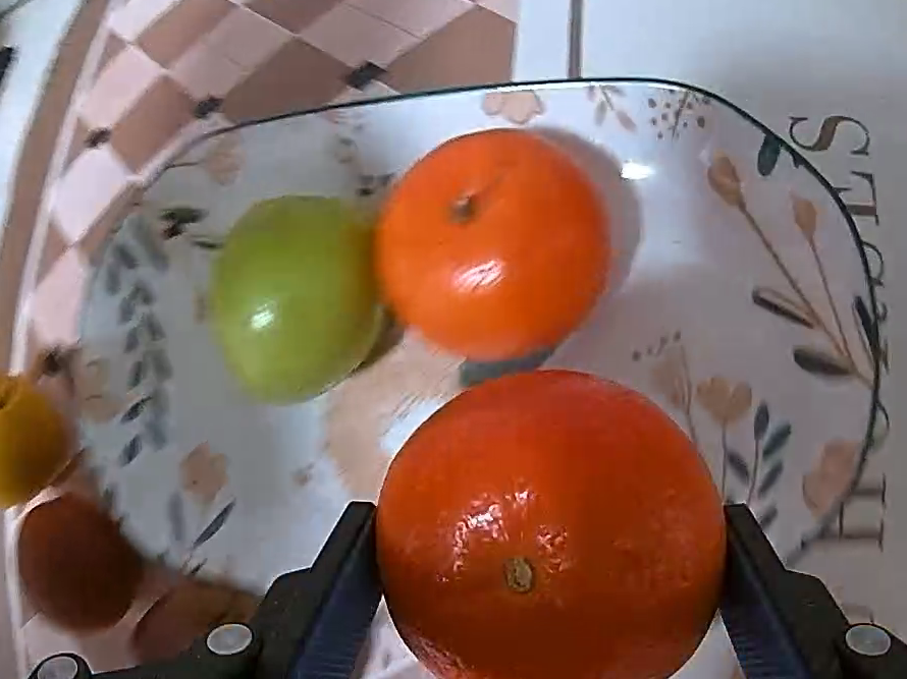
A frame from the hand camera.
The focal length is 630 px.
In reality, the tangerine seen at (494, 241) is 6.1 centimeters wide.
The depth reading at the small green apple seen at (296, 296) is 15.5 centimeters.
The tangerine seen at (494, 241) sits 14.3 centimeters from the camera.
